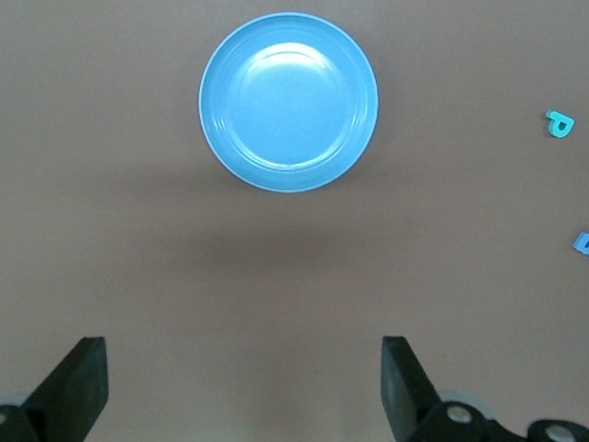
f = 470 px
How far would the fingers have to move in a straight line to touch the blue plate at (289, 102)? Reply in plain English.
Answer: Straight-line range from the fingertips to the blue plate: 0.394 metres.
